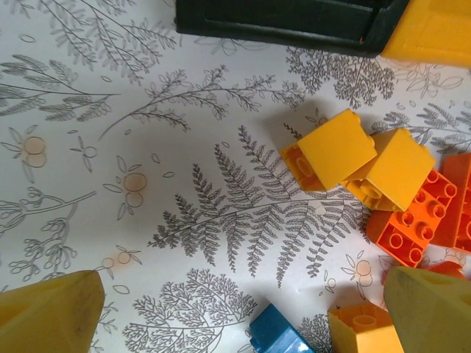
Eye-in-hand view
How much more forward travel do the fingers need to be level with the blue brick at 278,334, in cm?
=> Along the tool axis, the blue brick at 278,334 sits beyond the tool tip by 2.8 cm.
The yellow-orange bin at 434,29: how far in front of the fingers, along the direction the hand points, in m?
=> The forward offset of the yellow-orange bin at 434,29 from the gripper's fingertips along the gripper's pointing direction is 0.112 m.
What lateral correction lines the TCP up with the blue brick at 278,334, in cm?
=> Lining my fingers up with the blue brick at 278,334 takes a sideways move of 1.9 cm right.
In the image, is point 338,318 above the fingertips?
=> No.
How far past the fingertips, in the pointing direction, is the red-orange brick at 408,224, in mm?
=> Ignoring sideways offset, the red-orange brick at 408,224 is ahead of the fingertips along the gripper's pointing direction by 73 mm.
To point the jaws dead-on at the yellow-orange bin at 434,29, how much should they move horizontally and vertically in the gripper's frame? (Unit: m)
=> The sideways and vertical offset from the gripper's axis to the yellow-orange bin at 434,29 is 0.109 m right and 0.077 m up.
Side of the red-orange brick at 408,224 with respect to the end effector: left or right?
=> With respect to the fingers, the red-orange brick at 408,224 is located on the right.
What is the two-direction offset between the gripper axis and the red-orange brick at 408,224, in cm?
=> Aligning the claw with the red-orange brick at 408,224 in the gripper's frame takes 10.1 cm right and 2.9 cm down.
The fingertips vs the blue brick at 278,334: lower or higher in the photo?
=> The fingertips are higher in the photo.
